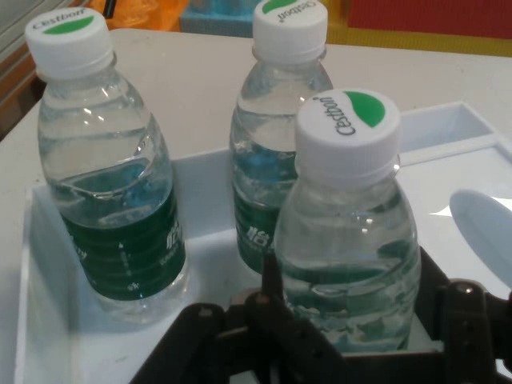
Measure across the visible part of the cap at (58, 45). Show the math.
Real span ≈ 3.1 cm
Edges: (30, 52), (108, 33)
Span in the image = √((108 − 30)² + (52 − 33)²) = 80 px
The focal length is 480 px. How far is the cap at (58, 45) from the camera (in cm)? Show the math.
Depth = focal length × real span / span in the image = 480 × 3.1 / 80 = 18.6 cm
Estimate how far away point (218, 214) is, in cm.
35.1
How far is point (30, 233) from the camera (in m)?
0.263
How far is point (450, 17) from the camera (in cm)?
81.3
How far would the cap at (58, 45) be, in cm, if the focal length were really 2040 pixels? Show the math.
Depth = focal length × real span / span in the image = 2040 × 3.1 / 80 = 79.0 cm
